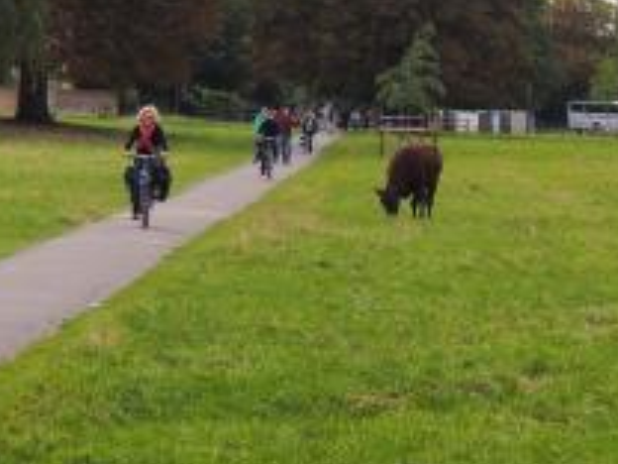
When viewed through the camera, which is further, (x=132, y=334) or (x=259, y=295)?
(x=259, y=295)

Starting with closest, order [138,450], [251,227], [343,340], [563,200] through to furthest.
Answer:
[138,450], [343,340], [251,227], [563,200]

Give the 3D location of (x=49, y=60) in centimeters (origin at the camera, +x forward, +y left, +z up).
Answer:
(7413, 899, 591)

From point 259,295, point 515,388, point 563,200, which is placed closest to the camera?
point 515,388

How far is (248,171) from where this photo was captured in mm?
52025

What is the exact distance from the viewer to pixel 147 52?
238 feet

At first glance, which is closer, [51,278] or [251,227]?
[51,278]

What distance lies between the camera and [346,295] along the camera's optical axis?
18867 millimetres

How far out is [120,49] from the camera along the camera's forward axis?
72.7 metres

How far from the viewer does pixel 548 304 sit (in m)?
18.5

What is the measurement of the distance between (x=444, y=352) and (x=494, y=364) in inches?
28.6

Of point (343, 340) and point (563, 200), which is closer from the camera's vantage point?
point (343, 340)

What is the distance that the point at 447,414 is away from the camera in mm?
11692

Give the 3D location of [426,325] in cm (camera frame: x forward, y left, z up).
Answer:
(1642, -90, -72)

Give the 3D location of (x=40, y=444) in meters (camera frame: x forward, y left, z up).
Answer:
(10.44, 1.31, -1.04)

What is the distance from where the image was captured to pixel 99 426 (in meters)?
11.1

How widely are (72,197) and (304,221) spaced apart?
22.6 ft

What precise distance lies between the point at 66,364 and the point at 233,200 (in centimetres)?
2381

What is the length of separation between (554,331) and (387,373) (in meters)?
2.97

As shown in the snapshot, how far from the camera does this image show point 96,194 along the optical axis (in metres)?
37.3

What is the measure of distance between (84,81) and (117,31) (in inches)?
131

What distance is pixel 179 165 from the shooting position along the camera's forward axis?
54.0 meters

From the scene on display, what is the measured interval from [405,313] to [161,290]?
2.88 m
